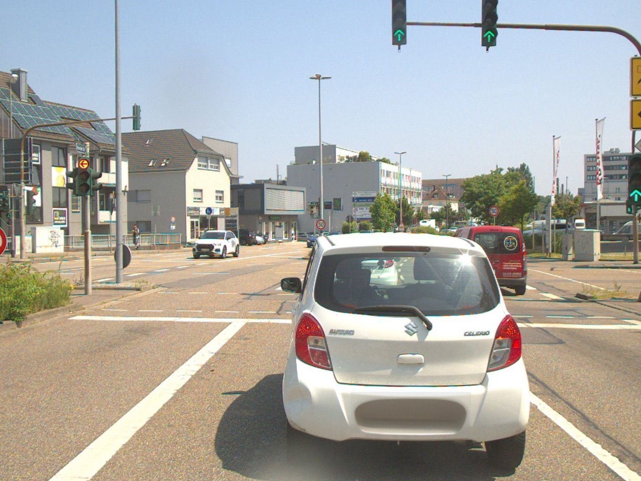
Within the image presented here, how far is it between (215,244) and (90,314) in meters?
27.5

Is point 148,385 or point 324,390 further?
point 148,385

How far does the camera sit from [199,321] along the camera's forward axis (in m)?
12.5

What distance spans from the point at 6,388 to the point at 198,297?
9.76 meters

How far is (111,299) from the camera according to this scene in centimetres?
1581

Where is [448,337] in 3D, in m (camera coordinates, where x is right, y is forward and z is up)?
(0.79, 4.38, -0.57)

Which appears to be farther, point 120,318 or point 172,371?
point 120,318

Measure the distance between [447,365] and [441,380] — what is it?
97mm

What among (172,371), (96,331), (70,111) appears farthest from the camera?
(70,111)

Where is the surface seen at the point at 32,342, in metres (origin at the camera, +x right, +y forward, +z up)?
(-4.05, 9.91, -1.36)

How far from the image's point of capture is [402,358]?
4367mm

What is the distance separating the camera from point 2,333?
35.0 feet

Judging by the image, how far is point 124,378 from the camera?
7.54 meters

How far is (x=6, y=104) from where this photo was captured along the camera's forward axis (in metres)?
51.1

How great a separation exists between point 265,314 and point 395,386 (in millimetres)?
9472

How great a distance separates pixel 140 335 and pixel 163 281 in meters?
11.2

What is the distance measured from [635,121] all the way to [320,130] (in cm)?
2645

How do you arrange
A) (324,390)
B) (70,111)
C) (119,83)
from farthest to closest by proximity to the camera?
1. (70,111)
2. (119,83)
3. (324,390)

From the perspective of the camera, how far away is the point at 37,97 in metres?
55.5

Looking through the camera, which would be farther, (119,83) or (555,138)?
(555,138)

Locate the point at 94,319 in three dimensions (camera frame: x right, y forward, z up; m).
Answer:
(-4.04, 12.65, -1.34)

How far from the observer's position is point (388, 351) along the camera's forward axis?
4363mm

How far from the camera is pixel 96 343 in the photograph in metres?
9.77
